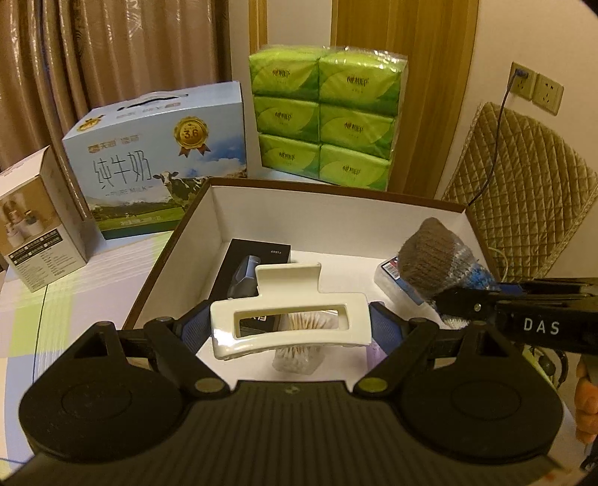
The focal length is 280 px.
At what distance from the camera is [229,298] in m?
0.296

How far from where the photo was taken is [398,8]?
16.04 inches

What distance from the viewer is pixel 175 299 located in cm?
27.3

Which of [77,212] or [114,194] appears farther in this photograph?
[77,212]

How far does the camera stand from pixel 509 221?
1.961ft

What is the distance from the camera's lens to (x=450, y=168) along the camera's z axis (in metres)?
0.809

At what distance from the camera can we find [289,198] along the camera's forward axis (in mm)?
345

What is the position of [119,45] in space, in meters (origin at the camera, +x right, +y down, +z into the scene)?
(-0.712, -0.793, 0.771)

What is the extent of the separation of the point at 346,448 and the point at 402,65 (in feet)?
1.464

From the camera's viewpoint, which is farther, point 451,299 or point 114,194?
point 114,194

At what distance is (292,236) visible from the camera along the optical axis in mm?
390

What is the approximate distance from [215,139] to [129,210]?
0.184m

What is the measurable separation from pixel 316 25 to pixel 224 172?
37.6 centimetres

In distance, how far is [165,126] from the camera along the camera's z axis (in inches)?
12.48

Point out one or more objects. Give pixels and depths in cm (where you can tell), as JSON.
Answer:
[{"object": "small white product box", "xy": [36, 221]}, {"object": "green tissue multipack", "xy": [324, 111], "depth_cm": 43.3}, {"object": "open brown box", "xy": [172, 239], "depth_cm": 26.6}, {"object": "tablecloth", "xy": [85, 292], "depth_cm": 33.7}, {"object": "quilted chair", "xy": [523, 194], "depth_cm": 54.2}, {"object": "black packet", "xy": [258, 257], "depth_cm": 34.0}]

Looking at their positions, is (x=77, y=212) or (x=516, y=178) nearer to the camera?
(x=77, y=212)

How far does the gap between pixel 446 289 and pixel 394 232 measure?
204 millimetres

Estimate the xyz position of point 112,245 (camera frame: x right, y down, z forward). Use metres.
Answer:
(-0.309, 0.012, 0.409)
